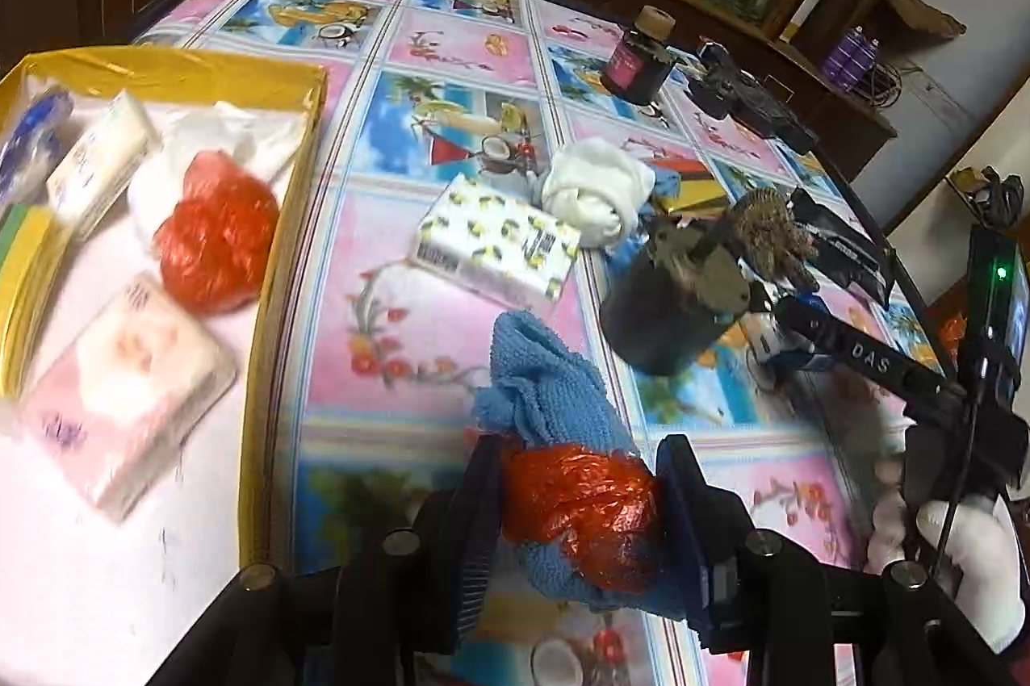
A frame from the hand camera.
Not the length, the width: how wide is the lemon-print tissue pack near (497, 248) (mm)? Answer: Probably around 72 mm.
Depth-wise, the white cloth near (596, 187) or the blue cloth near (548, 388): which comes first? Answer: I'd say the blue cloth.
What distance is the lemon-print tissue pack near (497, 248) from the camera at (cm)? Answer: I'd estimate 21.9 cm.
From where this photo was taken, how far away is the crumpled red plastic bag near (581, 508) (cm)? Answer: It's 9.9 cm away.
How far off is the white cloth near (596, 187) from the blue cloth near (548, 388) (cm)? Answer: Around 15.7 cm.
